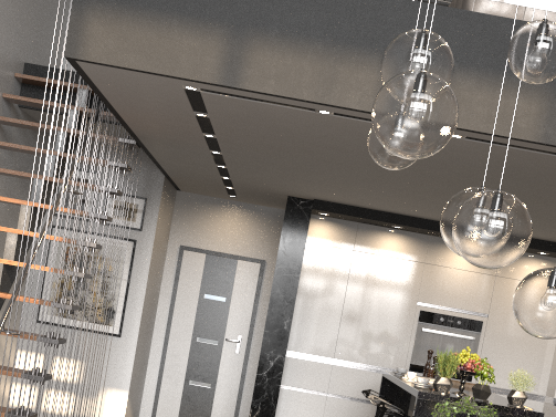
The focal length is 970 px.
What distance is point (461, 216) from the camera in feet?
9.63

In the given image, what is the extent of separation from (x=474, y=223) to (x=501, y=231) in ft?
0.26

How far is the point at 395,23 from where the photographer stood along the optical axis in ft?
17.4

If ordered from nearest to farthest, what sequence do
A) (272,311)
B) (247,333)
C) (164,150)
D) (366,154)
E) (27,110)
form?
1. (366,154)
2. (164,150)
3. (27,110)
4. (272,311)
5. (247,333)

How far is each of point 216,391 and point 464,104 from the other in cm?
635

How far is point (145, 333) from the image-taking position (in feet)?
33.6

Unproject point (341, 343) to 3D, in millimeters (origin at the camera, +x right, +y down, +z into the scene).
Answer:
(646, 1371, 9829)

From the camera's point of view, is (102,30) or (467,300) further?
(467,300)

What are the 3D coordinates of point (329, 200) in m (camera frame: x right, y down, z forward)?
(0.50, -0.06, 9.44)

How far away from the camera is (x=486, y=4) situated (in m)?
5.42

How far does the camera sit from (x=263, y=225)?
11.0 meters

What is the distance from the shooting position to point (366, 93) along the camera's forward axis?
527 cm

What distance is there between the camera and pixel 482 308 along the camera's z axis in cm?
987

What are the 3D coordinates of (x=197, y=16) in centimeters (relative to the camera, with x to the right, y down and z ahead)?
(-42, -98, 530)

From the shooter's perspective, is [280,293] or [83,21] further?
[280,293]

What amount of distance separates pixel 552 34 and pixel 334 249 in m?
7.30

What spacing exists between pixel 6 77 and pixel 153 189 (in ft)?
6.86

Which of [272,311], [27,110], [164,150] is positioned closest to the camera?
[164,150]

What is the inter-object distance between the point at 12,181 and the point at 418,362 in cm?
432

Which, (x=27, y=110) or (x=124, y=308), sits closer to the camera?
(x=27, y=110)

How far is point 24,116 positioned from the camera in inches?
351

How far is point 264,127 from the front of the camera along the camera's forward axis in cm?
626

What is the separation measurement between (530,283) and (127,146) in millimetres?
5230
